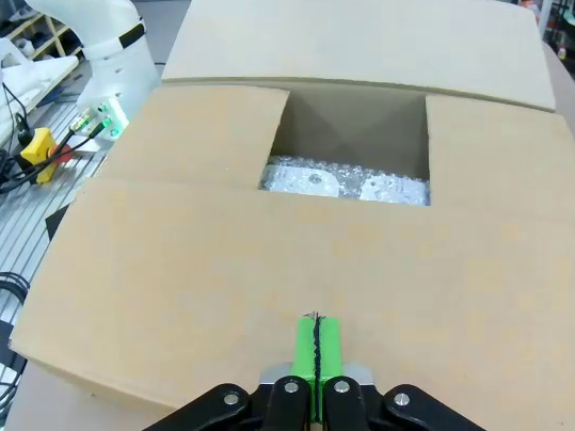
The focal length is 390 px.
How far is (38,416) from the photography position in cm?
23.9

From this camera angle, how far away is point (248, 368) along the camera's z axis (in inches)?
5.81

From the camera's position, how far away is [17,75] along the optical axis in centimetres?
85.4

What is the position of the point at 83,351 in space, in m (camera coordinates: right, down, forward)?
(-0.096, 0.063, 0.157)

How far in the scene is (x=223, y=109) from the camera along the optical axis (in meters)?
0.288

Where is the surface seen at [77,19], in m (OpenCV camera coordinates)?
(-0.327, -0.307, 0.487)

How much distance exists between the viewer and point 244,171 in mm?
243

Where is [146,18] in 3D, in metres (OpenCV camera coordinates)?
(-1.265, -1.772, 3.012)

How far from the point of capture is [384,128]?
0.314 metres

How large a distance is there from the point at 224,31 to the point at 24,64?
2.906 ft

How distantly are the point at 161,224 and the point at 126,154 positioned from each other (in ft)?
0.326

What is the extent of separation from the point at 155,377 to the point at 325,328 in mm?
78

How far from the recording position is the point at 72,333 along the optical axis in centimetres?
16.3

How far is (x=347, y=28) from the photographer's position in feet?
0.993

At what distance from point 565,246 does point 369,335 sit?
11.8cm

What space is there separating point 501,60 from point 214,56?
9.68 inches

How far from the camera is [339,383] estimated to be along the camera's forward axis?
10.2 centimetres

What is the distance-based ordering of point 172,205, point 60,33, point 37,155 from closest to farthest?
point 172,205 < point 37,155 < point 60,33

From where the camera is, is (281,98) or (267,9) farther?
(267,9)

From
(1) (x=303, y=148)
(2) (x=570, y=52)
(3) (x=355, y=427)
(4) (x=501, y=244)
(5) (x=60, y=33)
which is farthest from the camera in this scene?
(5) (x=60, y=33)

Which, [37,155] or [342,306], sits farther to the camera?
[37,155]

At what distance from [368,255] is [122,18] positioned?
58.6 cm

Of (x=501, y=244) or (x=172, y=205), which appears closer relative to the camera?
(x=501, y=244)
